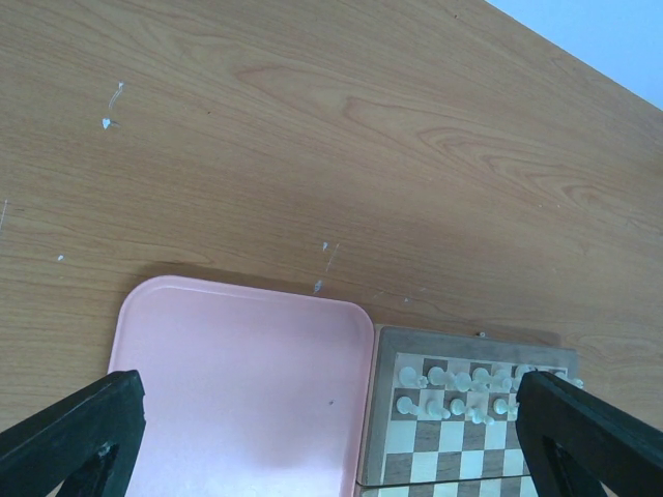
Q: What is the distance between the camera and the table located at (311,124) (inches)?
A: about 15 in
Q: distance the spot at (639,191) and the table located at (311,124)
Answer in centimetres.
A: about 54 cm
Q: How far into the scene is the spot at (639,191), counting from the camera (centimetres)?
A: about 61 cm
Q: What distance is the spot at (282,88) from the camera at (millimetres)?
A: about 369 mm
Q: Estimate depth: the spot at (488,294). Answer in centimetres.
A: about 47 cm
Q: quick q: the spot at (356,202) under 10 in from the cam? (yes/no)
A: no
